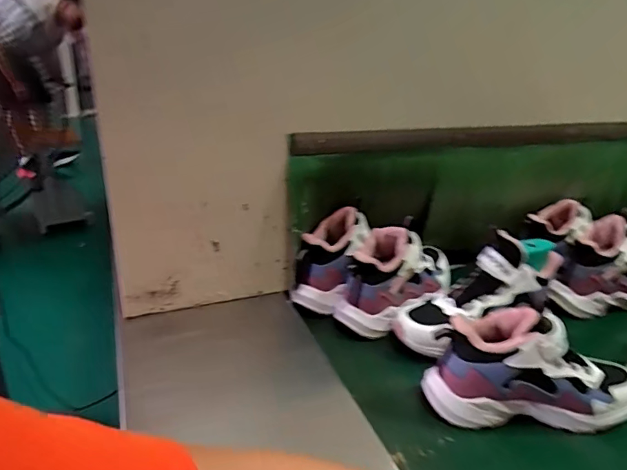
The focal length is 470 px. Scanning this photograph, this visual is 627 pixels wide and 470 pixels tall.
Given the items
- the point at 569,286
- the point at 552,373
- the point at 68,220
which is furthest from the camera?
the point at 68,220

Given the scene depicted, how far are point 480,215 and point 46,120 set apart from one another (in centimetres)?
243.1

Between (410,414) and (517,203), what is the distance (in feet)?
1.466

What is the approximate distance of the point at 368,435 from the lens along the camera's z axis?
0.480m

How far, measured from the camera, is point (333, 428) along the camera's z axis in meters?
0.491

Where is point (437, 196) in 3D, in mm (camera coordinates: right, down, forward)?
(198, -62, 744)

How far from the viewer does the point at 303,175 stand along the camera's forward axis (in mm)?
637

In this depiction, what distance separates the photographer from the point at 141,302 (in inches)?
24.24

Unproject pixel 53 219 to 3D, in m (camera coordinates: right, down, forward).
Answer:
(-1.343, -0.080, 2.403)

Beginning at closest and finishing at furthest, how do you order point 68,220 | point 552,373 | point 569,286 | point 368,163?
1. point 552,373
2. point 368,163
3. point 569,286
4. point 68,220

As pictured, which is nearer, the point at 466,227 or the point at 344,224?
the point at 344,224

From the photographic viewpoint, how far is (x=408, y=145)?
26.76 inches

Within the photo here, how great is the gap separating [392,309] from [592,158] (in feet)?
1.617

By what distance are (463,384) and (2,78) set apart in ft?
8.773

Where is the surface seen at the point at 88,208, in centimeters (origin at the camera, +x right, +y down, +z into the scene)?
(-115.9, -13.7, 239.8)

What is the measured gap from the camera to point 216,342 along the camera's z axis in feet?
1.973

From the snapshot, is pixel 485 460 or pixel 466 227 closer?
pixel 485 460

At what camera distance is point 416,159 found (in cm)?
69.4

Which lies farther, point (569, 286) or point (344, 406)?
point (569, 286)

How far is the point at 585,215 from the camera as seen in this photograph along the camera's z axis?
798 millimetres

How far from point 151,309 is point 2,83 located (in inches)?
92.20

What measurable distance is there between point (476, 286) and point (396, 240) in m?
0.124

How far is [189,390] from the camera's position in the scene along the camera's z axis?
0.524 meters
